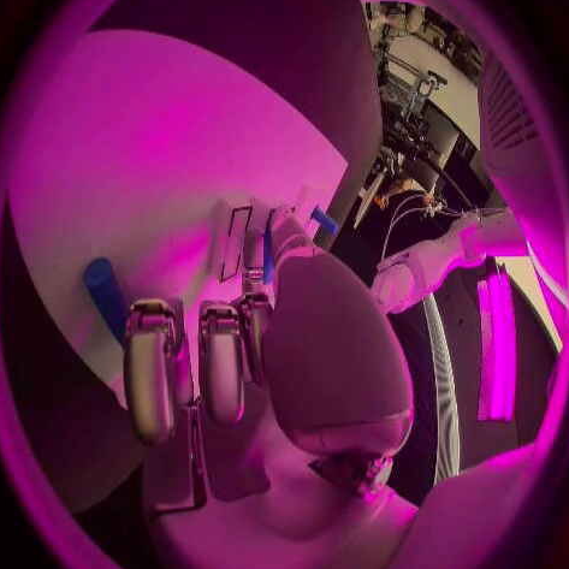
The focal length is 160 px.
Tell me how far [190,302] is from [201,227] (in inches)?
2.22

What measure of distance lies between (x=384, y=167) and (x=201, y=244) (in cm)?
160.1

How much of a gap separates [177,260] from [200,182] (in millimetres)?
43

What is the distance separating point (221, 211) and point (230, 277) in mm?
51

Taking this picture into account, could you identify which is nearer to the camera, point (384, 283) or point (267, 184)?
point (267, 184)

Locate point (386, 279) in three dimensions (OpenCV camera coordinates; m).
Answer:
(0.245, -0.009, 0.345)

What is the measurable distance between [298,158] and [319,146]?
0.133 ft

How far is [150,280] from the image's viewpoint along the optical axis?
3.13 inches

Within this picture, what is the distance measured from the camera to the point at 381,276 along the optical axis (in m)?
0.354

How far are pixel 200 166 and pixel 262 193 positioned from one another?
2.53 inches

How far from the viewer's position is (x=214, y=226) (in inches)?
4.16

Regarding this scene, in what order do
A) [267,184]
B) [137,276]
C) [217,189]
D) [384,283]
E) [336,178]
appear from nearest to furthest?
[137,276]
[217,189]
[267,184]
[336,178]
[384,283]

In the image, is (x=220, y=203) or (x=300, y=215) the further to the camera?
(x=300, y=215)

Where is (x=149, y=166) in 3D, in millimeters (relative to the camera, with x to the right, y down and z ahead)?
(-60, -42, 50)

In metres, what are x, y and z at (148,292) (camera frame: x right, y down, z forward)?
(-0.086, 0.004, 0.081)

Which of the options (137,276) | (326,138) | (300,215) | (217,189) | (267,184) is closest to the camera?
(137,276)

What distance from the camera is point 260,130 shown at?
0.295 feet

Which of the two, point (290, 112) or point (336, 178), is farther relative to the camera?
point (336, 178)

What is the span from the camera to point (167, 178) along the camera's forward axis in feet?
0.199

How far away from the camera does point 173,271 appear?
3.65 inches

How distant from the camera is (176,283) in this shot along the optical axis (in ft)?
0.328

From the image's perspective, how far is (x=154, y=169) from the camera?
0.172 ft

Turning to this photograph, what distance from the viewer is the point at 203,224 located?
9.6 cm
